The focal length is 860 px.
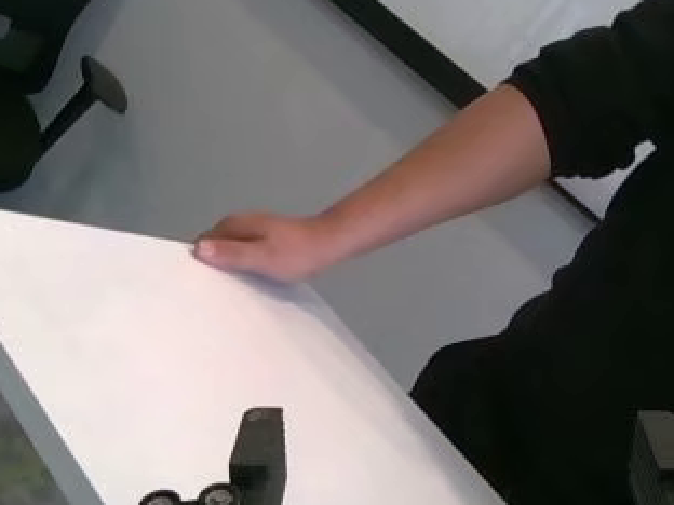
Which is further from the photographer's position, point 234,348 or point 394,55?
point 394,55

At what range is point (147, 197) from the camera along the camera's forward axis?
1.818 m

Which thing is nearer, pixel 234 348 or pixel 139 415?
pixel 139 415

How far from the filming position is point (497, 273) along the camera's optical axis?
4.687ft

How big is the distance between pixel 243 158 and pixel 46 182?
21.08 inches

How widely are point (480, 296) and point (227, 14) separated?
31.54 inches

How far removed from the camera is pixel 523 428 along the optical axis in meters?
0.748

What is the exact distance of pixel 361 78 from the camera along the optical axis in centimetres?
158.6

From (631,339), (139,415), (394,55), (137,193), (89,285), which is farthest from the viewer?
(137,193)

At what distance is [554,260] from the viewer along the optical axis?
138.3 centimetres

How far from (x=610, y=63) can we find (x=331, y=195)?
89.9 cm

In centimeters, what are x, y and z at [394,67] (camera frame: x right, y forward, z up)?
(10.7, 155.5, 34.1)

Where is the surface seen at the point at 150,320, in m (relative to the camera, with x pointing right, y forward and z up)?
(-0.121, 0.571, -0.044)

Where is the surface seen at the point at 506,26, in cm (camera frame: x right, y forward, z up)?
(29.9, 146.5, 39.8)

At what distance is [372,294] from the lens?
1540mm

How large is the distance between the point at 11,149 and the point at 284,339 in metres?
1.118

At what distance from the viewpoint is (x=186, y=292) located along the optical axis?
0.639 meters

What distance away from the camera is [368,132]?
157.1 centimetres

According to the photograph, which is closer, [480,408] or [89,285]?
[89,285]

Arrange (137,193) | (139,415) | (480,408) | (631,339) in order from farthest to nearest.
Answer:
1. (137,193)
2. (480,408)
3. (631,339)
4. (139,415)

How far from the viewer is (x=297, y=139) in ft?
5.397

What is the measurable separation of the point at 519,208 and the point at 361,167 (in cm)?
31.4

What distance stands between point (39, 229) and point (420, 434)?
339 mm
